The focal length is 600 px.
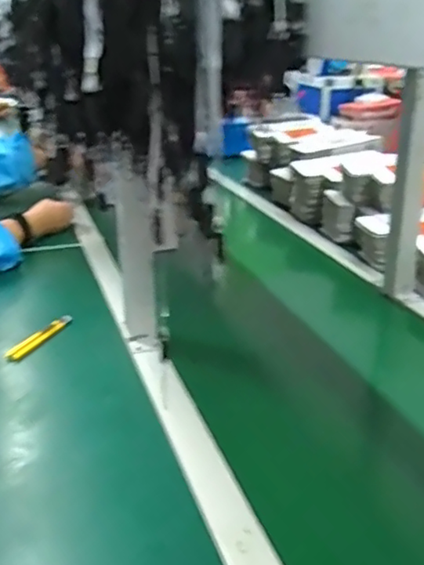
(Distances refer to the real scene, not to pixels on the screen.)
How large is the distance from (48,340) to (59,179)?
78.6cm

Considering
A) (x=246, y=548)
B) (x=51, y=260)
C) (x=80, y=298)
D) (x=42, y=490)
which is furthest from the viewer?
(x=51, y=260)

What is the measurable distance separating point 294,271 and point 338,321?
0.710 ft

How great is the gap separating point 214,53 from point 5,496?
0.455m

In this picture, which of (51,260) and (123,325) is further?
(51,260)

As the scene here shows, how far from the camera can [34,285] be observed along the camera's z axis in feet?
3.457

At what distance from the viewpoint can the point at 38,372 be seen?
0.787 metres

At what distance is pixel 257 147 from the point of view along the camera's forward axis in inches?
63.39

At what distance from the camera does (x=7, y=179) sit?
149.5 cm

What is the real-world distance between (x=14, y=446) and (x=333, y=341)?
2.523ft

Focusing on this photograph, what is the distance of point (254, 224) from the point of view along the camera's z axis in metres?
1.603

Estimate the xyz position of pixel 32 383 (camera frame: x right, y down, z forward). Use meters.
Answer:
(-0.225, 0.126, 0.768)

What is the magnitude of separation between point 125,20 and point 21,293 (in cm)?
74.1

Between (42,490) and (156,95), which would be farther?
(42,490)

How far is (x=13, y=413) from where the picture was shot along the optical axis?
0.699 m

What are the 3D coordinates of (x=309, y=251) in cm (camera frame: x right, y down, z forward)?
(22.6, -7.3, 138.0)

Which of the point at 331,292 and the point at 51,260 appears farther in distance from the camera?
the point at 331,292

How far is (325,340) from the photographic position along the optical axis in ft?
4.118

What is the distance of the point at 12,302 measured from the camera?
98.5 centimetres

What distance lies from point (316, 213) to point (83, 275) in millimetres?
538

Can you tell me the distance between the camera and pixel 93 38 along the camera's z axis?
0.364 meters

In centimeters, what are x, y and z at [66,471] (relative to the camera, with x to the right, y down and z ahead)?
(-14.6, 18.9, 61.5)

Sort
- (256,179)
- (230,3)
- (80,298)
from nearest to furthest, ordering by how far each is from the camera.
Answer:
(230,3) < (80,298) < (256,179)
